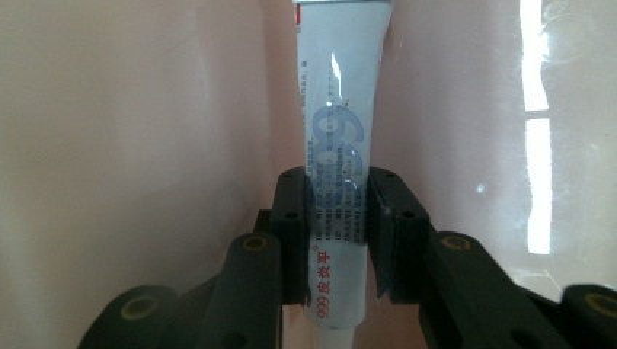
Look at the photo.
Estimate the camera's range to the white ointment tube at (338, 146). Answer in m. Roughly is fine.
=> 0.09 m
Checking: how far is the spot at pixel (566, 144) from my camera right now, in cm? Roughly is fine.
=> 11 cm
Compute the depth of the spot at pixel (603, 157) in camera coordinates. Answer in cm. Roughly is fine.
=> 11 cm
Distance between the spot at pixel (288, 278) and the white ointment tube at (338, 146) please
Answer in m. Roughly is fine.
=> 0.04 m
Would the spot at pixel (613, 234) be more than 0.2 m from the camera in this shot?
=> No
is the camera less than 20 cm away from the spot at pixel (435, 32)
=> Yes
